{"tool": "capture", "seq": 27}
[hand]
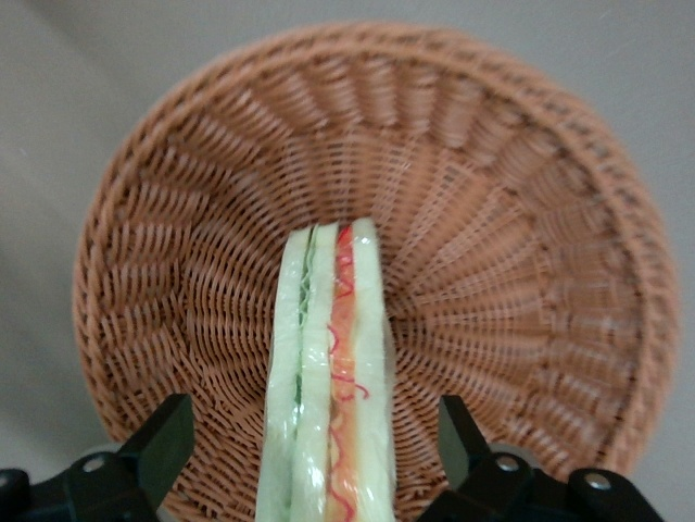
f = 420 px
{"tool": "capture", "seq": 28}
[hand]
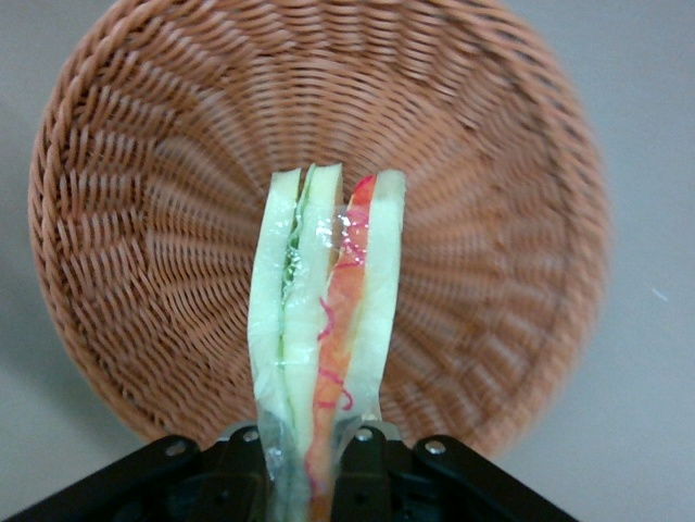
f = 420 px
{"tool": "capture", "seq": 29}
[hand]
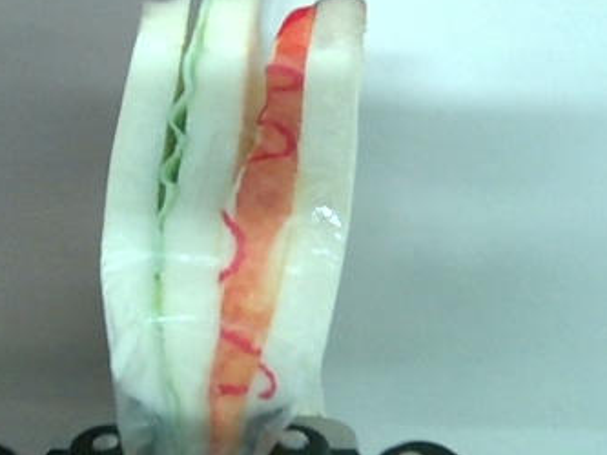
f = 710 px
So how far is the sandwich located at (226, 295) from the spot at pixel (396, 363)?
Somewhere around 6.5 inches.

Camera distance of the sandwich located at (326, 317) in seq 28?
Depth: 5.3 inches.

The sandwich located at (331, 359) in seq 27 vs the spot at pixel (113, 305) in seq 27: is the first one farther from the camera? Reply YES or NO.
NO.

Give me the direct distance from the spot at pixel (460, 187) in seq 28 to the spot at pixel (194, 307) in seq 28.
It's about 7.1 inches.

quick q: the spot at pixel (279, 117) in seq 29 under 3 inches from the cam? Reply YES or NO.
NO.

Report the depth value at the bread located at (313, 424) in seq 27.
6.6 inches, roughly.

